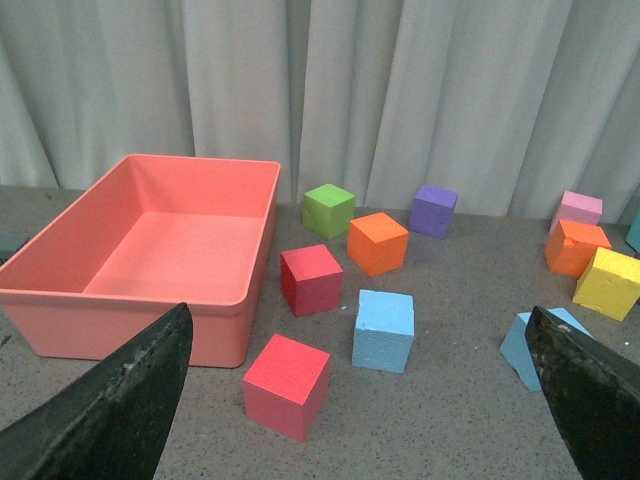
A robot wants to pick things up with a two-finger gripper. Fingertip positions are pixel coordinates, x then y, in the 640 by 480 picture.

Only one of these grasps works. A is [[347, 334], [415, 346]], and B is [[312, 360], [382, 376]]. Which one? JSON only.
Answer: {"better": "A", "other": "misses"}

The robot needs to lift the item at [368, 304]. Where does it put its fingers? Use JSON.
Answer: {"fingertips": [[346, 325], [418, 336]]}

